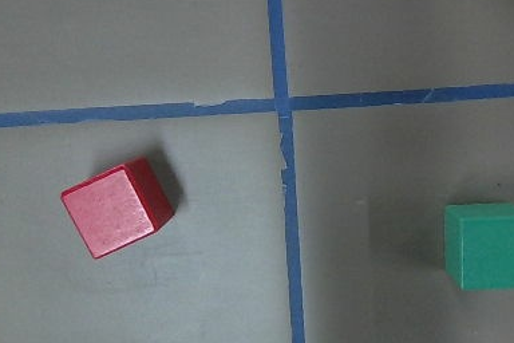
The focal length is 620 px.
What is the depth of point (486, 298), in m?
0.466
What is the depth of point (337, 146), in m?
0.447
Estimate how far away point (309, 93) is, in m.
0.440
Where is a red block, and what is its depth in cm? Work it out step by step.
Pixel: (121, 207)
Edges: (76, 227), (159, 187)
Size in pixels = sqrt((159 - 76)**2 + (227 - 187)**2) = 92 px
True size ~ 6.1 cm
Distance = focal length * true size / size in pixels = 620 * 6.1 / 92 = 41.1 cm
